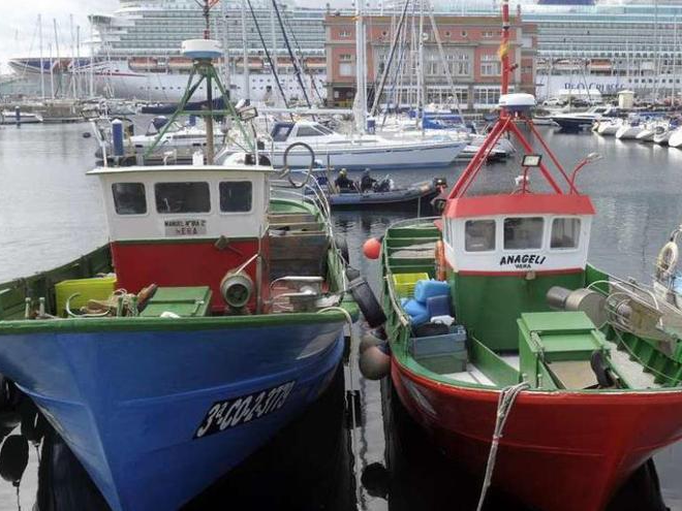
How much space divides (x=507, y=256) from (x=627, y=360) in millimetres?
2264

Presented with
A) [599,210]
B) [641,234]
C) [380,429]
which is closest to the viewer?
[380,429]

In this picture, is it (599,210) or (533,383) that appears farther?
(599,210)

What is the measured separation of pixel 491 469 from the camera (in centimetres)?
868

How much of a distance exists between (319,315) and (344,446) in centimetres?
405

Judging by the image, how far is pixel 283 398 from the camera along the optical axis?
10.9 meters

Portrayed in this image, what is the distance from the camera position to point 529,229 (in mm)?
11446

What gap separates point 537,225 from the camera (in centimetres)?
1143

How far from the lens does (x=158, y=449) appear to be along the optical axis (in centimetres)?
919

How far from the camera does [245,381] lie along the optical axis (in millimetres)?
9732

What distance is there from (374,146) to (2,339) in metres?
42.2

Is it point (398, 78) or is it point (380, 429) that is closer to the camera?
point (380, 429)

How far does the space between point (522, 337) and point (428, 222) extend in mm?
13043

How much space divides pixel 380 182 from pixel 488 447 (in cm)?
2763

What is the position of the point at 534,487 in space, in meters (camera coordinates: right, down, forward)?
(2.35, 2.81, 9.58)

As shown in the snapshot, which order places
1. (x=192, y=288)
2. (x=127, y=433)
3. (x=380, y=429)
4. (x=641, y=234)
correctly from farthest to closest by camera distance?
1. (x=641, y=234)
2. (x=380, y=429)
3. (x=192, y=288)
4. (x=127, y=433)

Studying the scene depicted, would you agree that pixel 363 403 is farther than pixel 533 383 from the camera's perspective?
Yes

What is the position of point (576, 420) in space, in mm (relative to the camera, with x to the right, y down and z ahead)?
(2553, 1796, 8575)

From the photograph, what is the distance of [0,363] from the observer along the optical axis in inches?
354

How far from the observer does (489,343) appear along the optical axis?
11.8m

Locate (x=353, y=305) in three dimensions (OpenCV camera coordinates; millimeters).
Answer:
(193, 735, 11847)

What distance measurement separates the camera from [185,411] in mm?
9165

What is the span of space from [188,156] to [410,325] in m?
9.17
